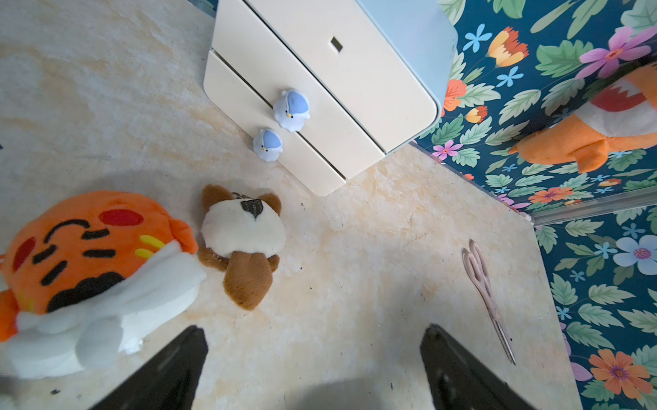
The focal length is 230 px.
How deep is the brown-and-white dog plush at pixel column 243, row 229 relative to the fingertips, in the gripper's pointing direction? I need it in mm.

102mm ahead.

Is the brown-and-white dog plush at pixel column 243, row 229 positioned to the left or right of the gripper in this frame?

That's left.

